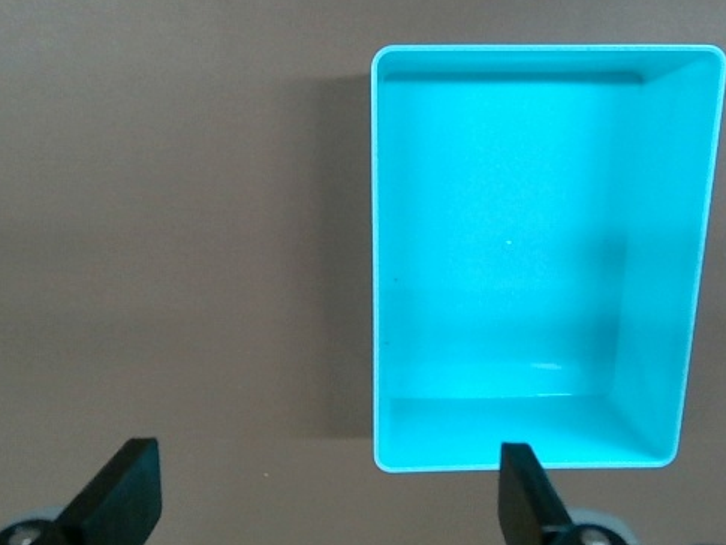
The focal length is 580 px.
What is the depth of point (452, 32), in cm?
47.2
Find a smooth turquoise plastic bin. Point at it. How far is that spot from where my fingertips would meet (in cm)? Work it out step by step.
Where the fingertips would meet: at (335, 455), depth ≈ 16.4 cm
Smooth turquoise plastic bin: at (544, 171), depth ≈ 49.7 cm
Ahead = object depth - fingertip depth = 49.7 - 16.4 = 33.3 cm
Right of the fingertips ≈ 15.7 cm
Down from the fingertips ≈ -12.3 cm
Total distance = sqrt(ahead^2 + right^2 + down^2) = sqrt(33.3^2 + 15.7^2 + (-12.3)^2) = 38.8 cm
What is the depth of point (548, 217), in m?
0.506
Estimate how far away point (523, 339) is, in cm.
53.0
